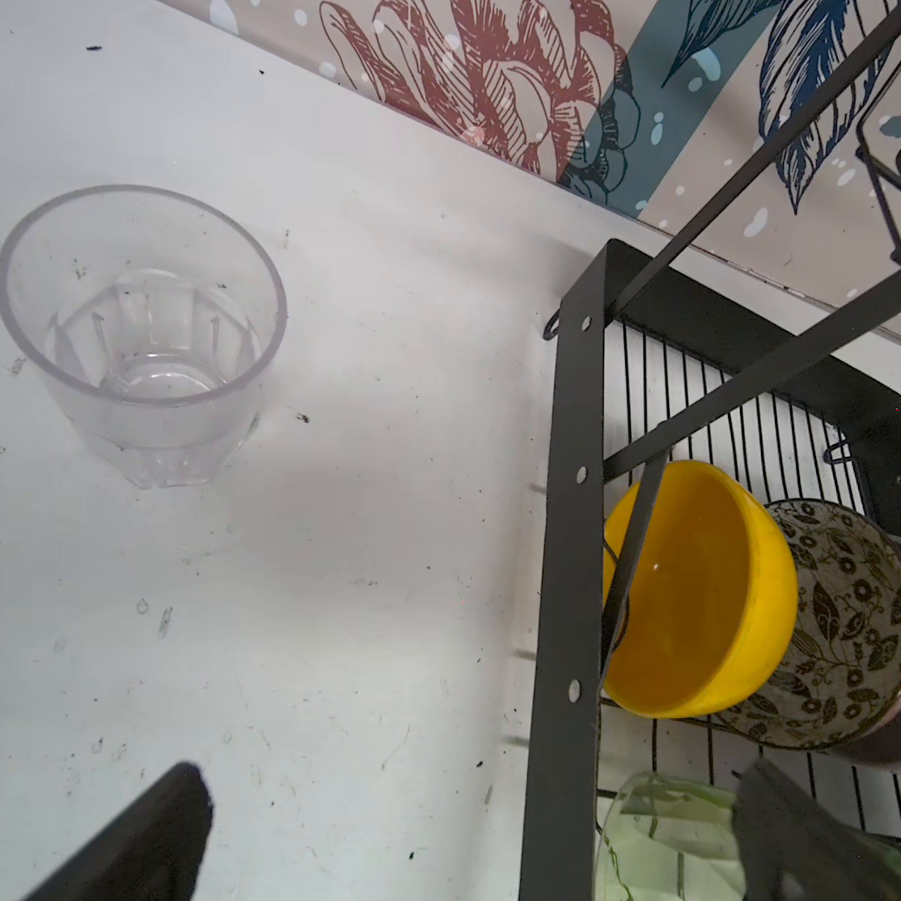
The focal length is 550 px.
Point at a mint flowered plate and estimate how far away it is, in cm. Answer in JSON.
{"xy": [840, 685], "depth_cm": 28.0}
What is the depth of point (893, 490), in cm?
40.4
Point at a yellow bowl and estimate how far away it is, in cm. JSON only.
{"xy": [711, 601], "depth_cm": 25.6}
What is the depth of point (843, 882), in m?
0.067
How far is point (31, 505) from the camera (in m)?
0.222
